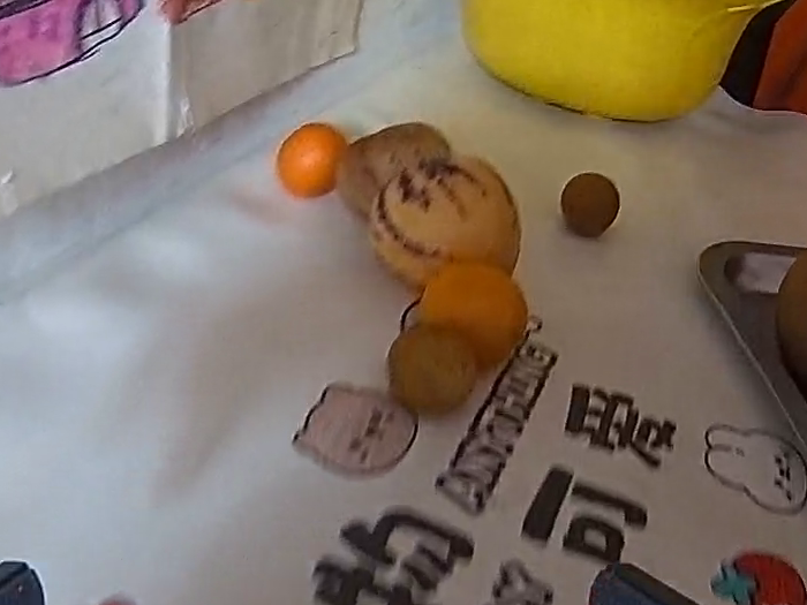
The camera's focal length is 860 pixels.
Suppose the image is cut down the middle and the two halves trade places. Would the part of the yellow bowl at (597, 37) then sit in the left-hand half? yes
If a horizontal line swept down the image from its top edge, which would it touch first, the brown fruit at (429, 368) or the striped melon? the striped melon
